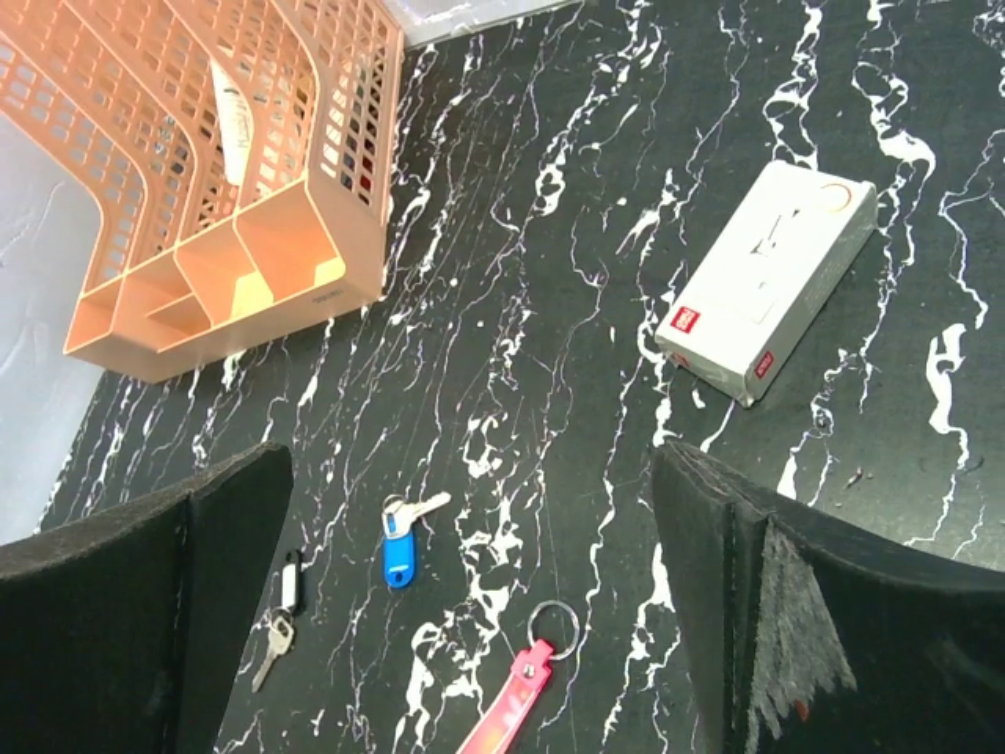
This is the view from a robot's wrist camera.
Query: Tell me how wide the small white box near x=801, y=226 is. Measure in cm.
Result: around 6.2 centimeters
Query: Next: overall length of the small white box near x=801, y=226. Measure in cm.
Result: around 11.7 centimeters
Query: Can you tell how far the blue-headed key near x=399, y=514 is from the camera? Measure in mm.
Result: around 412 millimeters
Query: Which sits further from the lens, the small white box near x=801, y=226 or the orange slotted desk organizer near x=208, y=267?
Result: the orange slotted desk organizer
